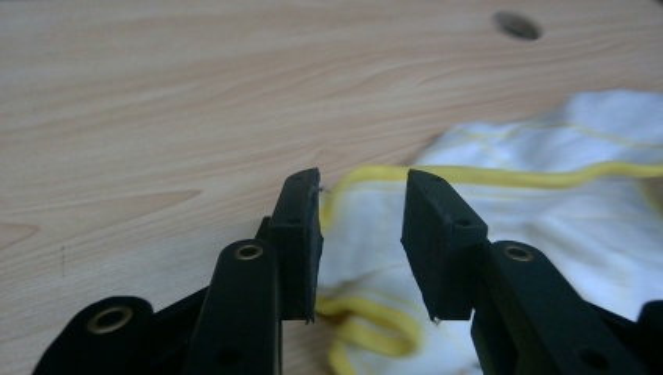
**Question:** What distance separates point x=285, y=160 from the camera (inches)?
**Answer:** 7.7 in

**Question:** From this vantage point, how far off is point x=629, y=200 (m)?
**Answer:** 0.219 m

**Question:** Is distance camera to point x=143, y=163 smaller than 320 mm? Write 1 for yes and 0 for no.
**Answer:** 1

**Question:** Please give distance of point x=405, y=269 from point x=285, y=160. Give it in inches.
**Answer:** 3.5 in

